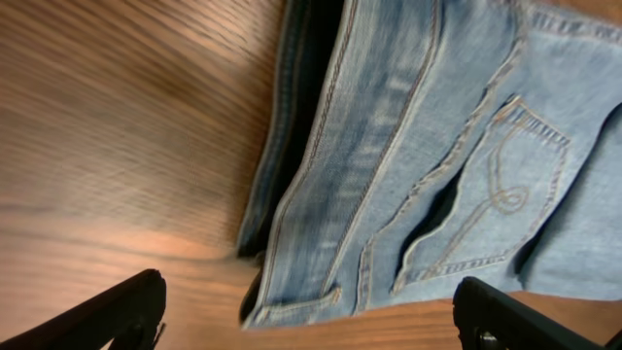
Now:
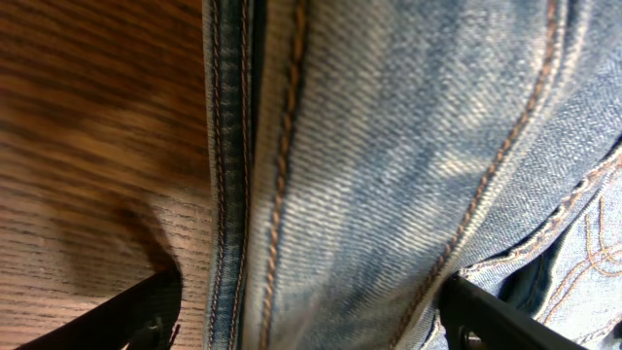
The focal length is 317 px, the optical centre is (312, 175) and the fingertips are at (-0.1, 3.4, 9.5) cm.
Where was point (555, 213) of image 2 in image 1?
[454, 145]
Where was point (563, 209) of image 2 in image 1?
[459, 142]
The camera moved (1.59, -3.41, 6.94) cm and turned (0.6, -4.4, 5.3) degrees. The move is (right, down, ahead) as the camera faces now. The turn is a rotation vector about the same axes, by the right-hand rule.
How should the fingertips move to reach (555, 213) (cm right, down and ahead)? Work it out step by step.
Same point in image 1: (454, 145)
Lens distortion: small
With the camera's turn undone = (454, 145) rotated by (-0.6, 4.4, -5.3) degrees = (481, 133)
Disparity in y = 133 - 213 = -80 px
Pixels from centre = 133 - 175 = -42 px
Depth = (focal length * move down - pixels from centre * move ahead) / disparity = (317 * (-3.41) - (-42) * 6.94) / (-80) = (-1080.97 - (-291.48)) / (-80) = -789.49 / (-80) = 9.9 cm
Right of the camera = (x - centre x) * depth / focal length = (555 - 312) * 9.9 / 317 = 7.6 cm
Down from the camera = (y - centre y) * depth / focal length = (213 - 175) * 9.9 / 317 = 1.2 cm
Offset = (right, down, depth) - fingertips = (7.6, 1.2, 9.9) - (-0.1, 3.4, 9.5) = (7.7, -2.2, 0.4) cm
Between the fingers? no
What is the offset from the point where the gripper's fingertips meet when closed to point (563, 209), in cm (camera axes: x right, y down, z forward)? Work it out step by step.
Same point in image 1: (459, 142)
Lens distortion: small
With the camera's turn undone = (459, 142) rotated by (-0.6, 4.4, -5.3) degrees = (486, 129)
Disparity in y = 129 - 209 = -80 px
Pixels from centre = 129 - 175 = -46 px
Depth = (focal length * move down - pixels from centre * move ahead) / disparity = (317 * (-3.41) - (-46) * 6.94) / (-80) = (-1080.97 - (-319.24)) / (-80) = -761.73 / (-80) = 9.5 cm
Right of the camera = (x - centre x) * depth / focal length = (563 - 312) * 9.5 / 317 = 7.5 cm
Down from the camera = (y - centre y) * depth / focal length = (209 - 175) * 9.5 / 317 = 1.0 cm
Offset = (right, down, depth) - fingertips = (7.5, 1.0, 9.5) - (-0.1, 3.4, 9.5) = (7.6, -2.4, 0.0) cm
Between the fingers? no
